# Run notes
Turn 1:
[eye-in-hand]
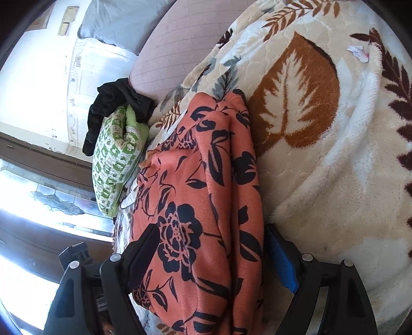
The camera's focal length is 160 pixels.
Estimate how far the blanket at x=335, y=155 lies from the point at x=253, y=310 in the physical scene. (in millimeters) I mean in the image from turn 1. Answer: about 115 millimeters
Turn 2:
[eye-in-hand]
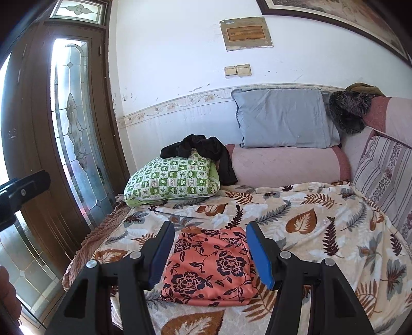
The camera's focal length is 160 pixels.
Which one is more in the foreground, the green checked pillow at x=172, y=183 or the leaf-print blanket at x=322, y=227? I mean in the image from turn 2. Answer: the leaf-print blanket
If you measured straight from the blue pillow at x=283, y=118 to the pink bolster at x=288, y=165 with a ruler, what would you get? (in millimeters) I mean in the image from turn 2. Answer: about 273 millimeters
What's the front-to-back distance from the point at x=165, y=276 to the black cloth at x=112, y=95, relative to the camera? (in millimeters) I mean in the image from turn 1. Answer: about 300 millimeters
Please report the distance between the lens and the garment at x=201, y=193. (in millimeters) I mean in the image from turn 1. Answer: about 109 millimeters
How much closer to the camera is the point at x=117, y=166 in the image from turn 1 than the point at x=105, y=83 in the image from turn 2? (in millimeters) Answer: 463 millimeters
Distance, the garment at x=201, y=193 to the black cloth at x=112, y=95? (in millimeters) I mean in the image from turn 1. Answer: about 549 millimeters
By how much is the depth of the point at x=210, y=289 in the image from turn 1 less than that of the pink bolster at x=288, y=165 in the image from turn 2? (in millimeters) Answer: 662 millimeters
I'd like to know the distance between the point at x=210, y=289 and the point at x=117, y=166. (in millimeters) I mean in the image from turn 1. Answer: about 499 millimeters
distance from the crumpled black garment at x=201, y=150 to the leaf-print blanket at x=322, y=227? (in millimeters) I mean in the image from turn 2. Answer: about 699 millimeters
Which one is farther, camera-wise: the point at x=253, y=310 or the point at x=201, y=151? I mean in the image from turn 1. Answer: the point at x=201, y=151
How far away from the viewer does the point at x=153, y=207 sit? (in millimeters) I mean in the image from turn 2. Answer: about 749 millimeters
